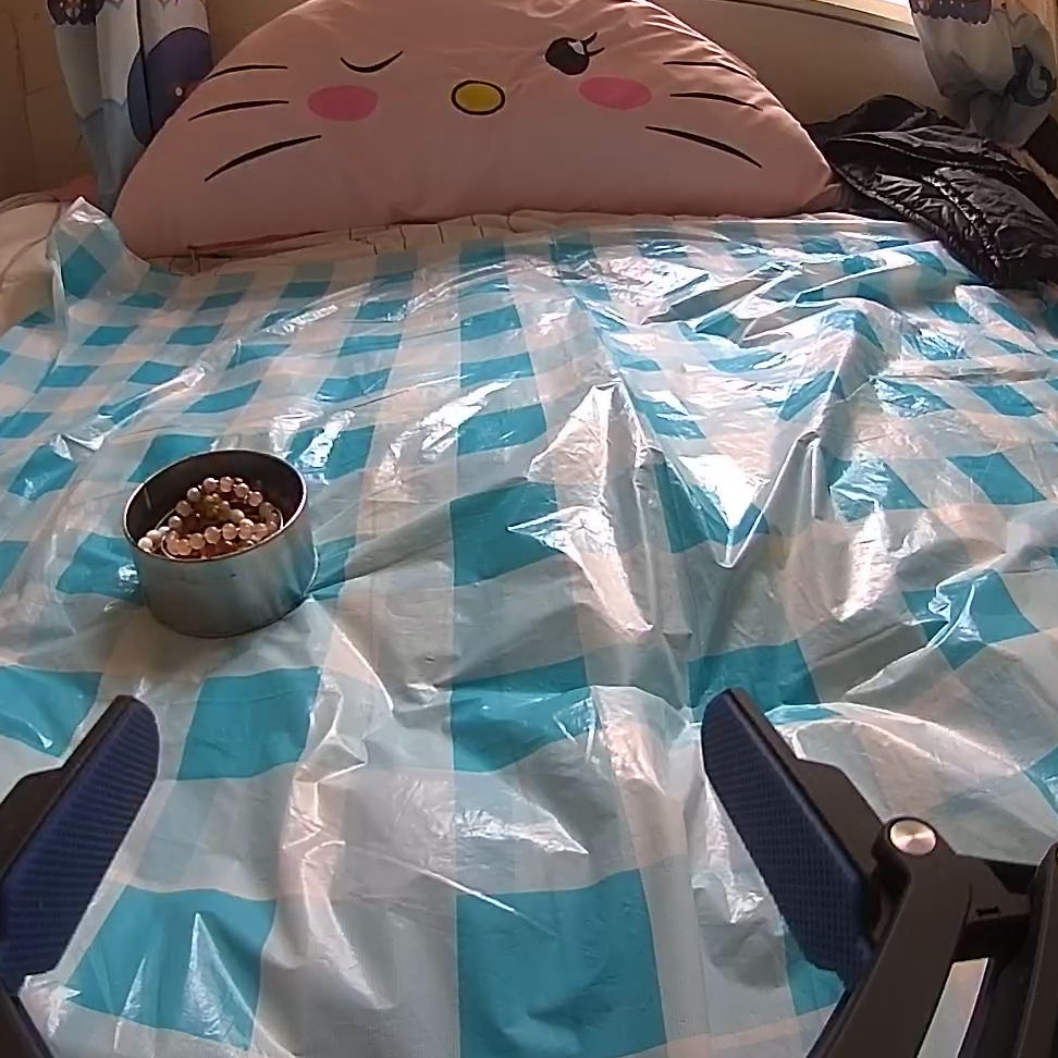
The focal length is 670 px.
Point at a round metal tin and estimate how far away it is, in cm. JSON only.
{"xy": [220, 566], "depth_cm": 29.5}
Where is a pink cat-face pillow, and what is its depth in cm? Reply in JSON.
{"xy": [482, 103], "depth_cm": 80.9}
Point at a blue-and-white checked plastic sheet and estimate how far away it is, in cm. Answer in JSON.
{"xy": [536, 940], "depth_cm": 15.9}
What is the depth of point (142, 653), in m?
0.296
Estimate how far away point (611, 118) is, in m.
0.790
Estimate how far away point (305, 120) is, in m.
0.832
